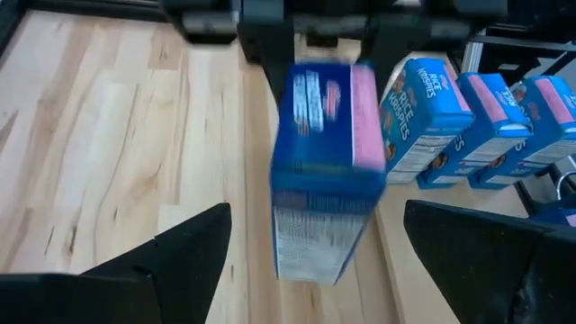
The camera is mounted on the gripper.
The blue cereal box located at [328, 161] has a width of 3.9 cm.
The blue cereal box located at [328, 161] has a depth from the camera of 10.0 cm.
